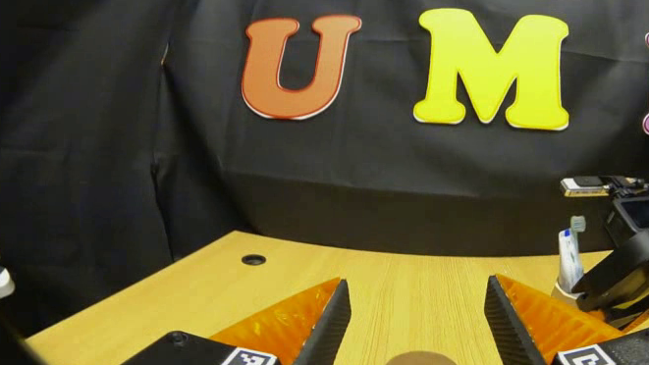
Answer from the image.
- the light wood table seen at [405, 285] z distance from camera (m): 0.52
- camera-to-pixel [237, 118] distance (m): 0.72
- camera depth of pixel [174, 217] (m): 0.77
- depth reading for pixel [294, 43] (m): 0.66
